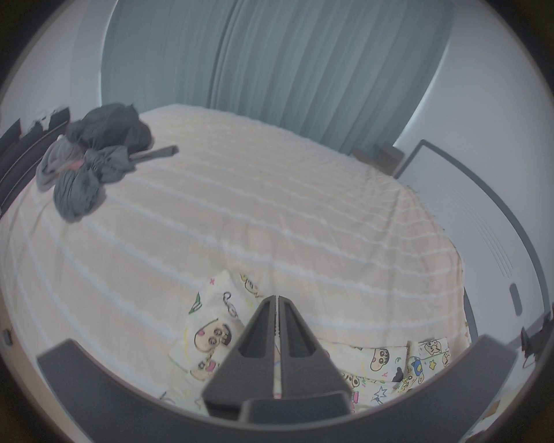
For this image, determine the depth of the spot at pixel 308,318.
20.7 centimetres
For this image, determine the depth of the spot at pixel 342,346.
18.3 centimetres
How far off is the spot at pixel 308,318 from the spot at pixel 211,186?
34.3 centimetres
